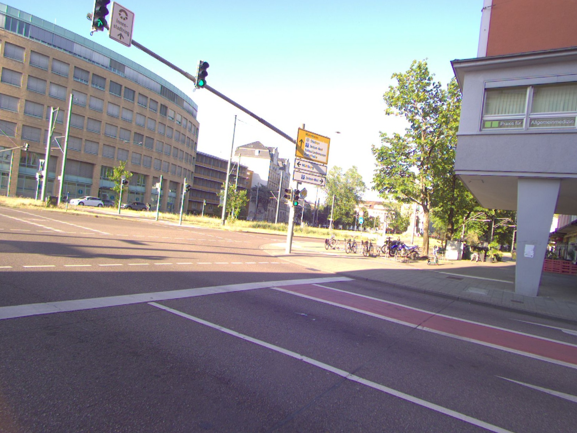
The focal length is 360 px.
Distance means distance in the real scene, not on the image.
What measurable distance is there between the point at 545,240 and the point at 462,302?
4332mm

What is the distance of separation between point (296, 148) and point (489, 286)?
33.5 feet

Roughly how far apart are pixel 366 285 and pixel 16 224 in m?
13.2

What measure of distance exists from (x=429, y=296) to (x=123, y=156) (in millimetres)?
66937

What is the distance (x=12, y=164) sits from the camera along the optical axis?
2135 inches

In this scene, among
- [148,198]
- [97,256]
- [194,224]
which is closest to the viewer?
[97,256]

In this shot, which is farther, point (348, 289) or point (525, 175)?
point (525, 175)

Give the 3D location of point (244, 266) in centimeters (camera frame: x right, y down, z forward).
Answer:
(-137, 153, 1125)

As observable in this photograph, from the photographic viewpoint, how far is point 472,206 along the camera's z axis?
1354 inches

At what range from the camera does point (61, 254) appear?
8.97 m

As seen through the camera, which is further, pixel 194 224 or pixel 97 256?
pixel 194 224

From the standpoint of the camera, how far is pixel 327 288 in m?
9.28

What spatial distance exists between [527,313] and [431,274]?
6.78 m

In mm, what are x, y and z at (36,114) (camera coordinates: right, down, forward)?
(-37431, -14593, 55931)

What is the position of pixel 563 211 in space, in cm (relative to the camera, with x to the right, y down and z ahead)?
(1619, -31, 1994)

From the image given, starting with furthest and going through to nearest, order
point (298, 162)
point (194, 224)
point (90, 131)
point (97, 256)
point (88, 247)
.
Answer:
point (90, 131) > point (194, 224) > point (298, 162) > point (88, 247) > point (97, 256)

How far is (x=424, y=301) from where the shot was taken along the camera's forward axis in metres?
9.56

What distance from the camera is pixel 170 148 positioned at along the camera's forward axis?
77.7 metres

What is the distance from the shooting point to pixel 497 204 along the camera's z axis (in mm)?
20954

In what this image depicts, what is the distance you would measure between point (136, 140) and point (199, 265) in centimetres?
6583

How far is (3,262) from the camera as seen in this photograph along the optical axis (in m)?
7.25

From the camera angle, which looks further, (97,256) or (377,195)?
(377,195)

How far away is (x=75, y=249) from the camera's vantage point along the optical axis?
32.9ft
